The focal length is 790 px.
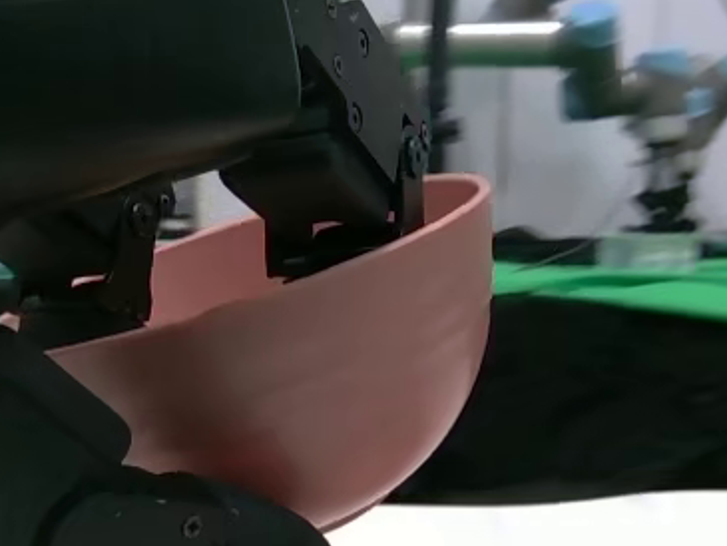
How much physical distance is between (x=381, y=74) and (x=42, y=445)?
0.267 ft

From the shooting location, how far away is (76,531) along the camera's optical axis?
0.301 feet

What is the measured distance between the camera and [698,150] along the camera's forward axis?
1380 millimetres

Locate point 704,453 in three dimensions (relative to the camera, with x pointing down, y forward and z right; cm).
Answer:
(19.0, 83.6, 35.7)

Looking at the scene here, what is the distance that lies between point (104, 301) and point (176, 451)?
3.3 cm

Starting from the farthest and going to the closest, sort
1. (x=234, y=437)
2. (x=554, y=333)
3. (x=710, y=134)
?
(x=710, y=134)
(x=554, y=333)
(x=234, y=437)

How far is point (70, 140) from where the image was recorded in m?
0.070

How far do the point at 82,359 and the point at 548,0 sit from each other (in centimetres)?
173.3

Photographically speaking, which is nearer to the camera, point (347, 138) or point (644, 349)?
point (347, 138)

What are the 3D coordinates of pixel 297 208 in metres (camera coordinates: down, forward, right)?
(-0.011, 0.131, -0.011)

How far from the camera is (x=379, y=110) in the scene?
0.438ft

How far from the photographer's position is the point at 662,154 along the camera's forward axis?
4.300 feet

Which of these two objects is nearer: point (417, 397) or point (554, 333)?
point (417, 397)

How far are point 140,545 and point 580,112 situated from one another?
128.7 centimetres

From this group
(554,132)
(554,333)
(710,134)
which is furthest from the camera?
(554,132)

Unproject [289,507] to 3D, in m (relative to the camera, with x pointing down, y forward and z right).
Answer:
(0.040, 0.132, -0.013)

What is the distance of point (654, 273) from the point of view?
925mm

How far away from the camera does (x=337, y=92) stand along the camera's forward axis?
0.120m

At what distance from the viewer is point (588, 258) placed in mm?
1106

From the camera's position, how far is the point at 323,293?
0.121 meters

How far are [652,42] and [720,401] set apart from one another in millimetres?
1444

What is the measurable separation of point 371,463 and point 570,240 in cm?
129.7
